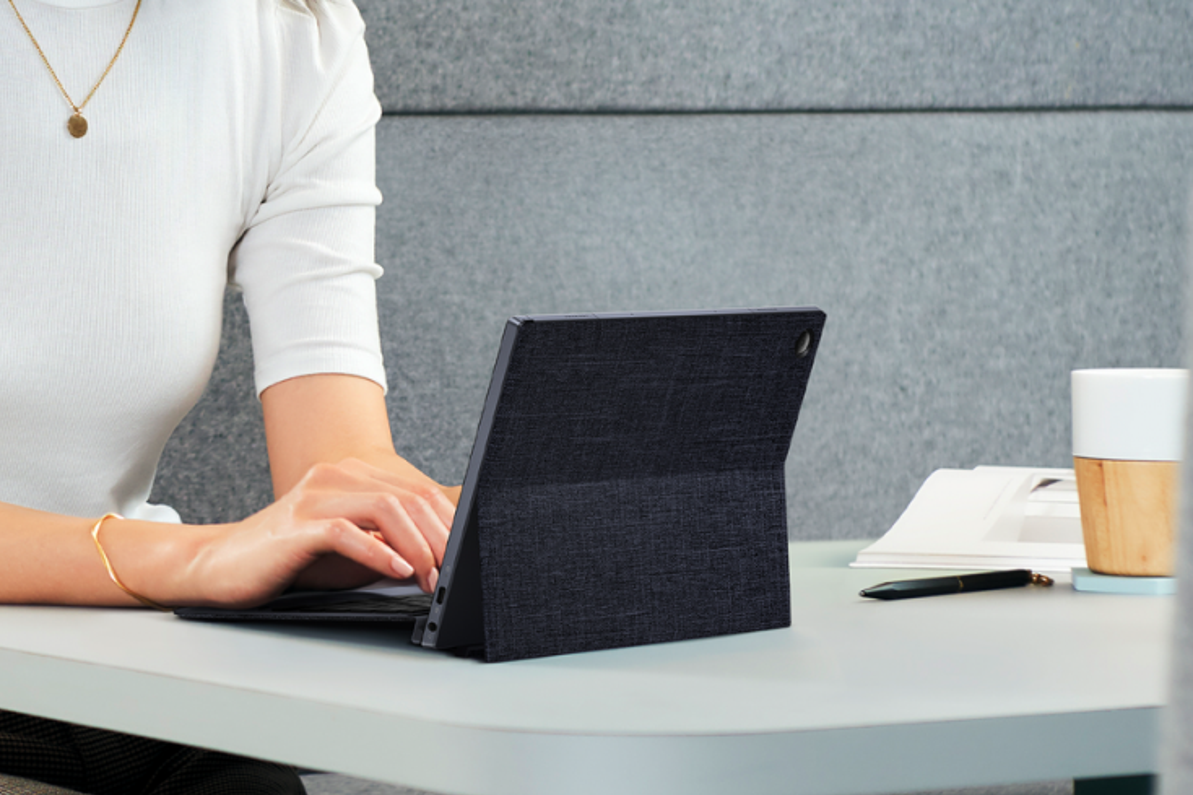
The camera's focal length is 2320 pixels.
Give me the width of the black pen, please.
0.01 m

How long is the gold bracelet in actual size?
0.07 m

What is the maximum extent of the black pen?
0.12 m

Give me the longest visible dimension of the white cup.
0.13 m

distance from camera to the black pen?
1.50 m

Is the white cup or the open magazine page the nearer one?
the white cup

